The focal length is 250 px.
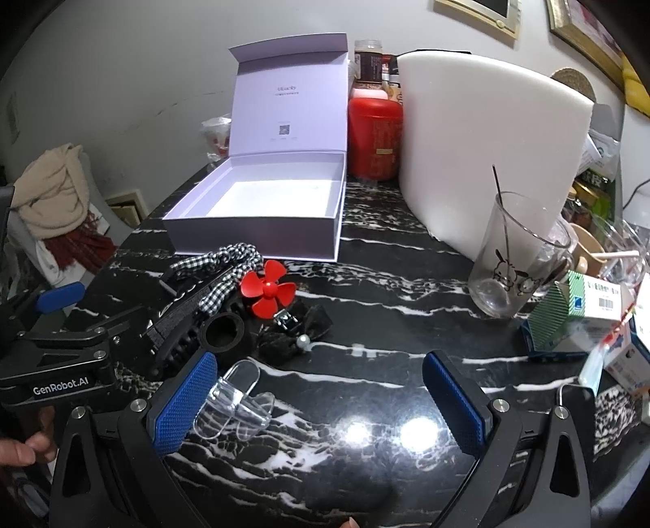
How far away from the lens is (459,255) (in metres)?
0.288

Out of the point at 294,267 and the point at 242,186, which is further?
the point at 242,186

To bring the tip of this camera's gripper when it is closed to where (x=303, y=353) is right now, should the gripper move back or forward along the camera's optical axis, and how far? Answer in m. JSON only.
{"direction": "forward", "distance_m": 0.078}

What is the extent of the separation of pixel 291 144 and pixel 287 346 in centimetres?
36.0

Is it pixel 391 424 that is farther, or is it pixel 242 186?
pixel 242 186

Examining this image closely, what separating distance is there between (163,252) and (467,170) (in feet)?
1.369

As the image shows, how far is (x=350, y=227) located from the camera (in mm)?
334

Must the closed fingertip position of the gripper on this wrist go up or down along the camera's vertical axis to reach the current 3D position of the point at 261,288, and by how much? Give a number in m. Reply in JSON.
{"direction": "up", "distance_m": 0.026}

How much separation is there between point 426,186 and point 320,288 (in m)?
0.207

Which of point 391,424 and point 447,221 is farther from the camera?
point 447,221

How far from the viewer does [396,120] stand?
35.0 centimetres

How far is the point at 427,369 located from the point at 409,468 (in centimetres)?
10.1

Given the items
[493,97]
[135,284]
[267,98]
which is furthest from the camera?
[267,98]

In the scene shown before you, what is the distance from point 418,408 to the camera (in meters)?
0.166

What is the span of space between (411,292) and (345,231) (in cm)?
12.5

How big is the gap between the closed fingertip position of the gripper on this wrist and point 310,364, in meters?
0.080

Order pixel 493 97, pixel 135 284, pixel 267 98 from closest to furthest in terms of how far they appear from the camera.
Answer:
pixel 493 97, pixel 135 284, pixel 267 98

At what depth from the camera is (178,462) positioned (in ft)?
0.435

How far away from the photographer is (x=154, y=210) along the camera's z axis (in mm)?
421

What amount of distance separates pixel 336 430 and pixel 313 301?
0.413ft

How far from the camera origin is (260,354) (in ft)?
0.673

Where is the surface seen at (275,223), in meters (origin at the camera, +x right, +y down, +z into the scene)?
(-0.047, -0.057, 0.257)

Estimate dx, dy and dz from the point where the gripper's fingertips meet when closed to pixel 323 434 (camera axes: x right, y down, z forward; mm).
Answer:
(1, 78, 28)

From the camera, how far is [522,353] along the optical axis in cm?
18.4

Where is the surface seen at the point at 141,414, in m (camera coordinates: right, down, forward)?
(-0.059, 0.046, 0.058)

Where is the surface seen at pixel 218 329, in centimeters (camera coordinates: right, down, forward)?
(-9.1, 4.7, 20.8)

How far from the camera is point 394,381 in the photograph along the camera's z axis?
0.605 ft
